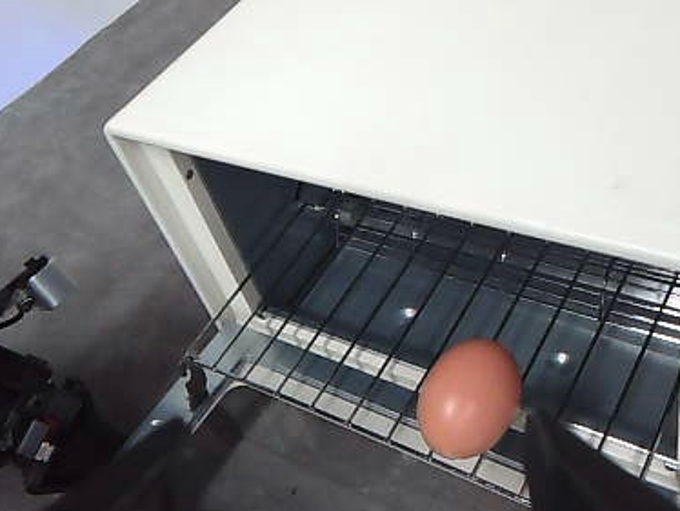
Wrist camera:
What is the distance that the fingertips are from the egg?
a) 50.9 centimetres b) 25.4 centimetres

b) 25.4 centimetres

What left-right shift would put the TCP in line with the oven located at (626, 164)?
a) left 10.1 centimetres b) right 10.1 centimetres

b) right 10.1 centimetres

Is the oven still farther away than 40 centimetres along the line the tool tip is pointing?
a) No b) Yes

a) No

